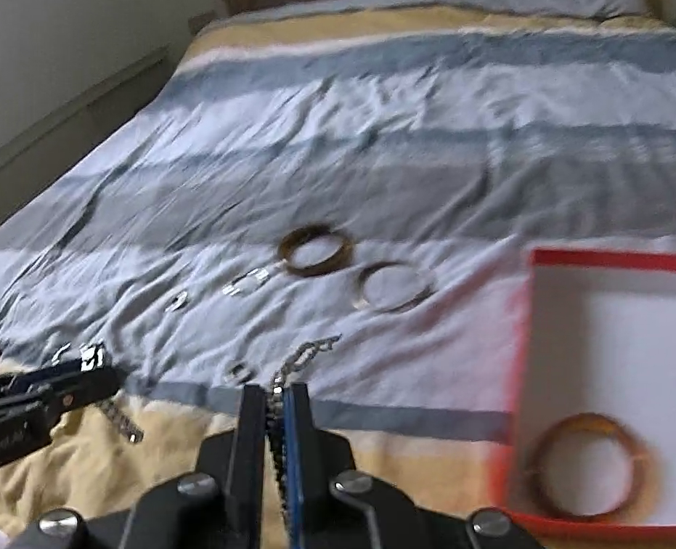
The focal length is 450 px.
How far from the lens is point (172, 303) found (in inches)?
17.01

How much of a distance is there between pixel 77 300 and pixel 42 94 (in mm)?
1391

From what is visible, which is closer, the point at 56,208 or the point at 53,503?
the point at 53,503

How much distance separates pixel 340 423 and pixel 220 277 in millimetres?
224

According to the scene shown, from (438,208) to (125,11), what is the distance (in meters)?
2.007

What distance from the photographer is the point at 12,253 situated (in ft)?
2.077

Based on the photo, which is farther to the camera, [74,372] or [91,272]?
[91,272]

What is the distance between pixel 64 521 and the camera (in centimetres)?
5.8

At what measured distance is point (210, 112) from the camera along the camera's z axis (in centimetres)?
94.1

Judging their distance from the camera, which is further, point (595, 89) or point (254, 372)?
point (595, 89)

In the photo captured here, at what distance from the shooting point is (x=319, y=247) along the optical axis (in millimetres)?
447

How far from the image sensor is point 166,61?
6.508ft

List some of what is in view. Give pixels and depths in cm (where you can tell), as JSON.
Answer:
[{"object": "amber bangle", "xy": [587, 470]}, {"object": "silver chain", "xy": [306, 354]}, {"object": "red box", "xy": [651, 262], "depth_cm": 28.7}]

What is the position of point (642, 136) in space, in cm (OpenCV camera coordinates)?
(41.8, -18.3, 47.8)

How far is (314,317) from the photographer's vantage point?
14.70 inches

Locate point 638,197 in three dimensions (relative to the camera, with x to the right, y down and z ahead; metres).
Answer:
(0.322, -0.080, 0.389)

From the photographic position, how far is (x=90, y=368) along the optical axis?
21.3 cm

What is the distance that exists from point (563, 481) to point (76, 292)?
0.546m
